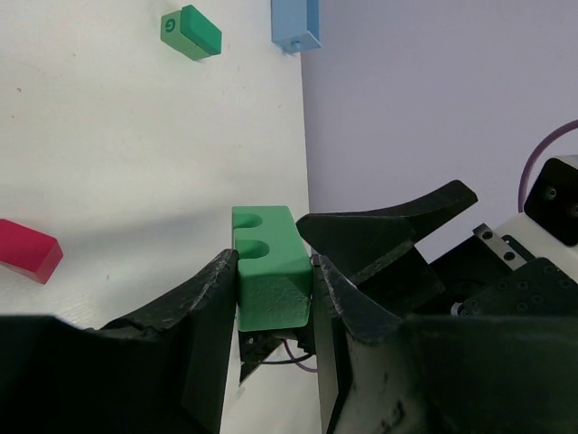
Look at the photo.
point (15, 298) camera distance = 27.5 cm
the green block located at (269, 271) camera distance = 13.5 cm
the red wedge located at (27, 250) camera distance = 26.5 cm
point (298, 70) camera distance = 78.9 cm
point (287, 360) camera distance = 65.7 cm
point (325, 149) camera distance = 84.4 cm
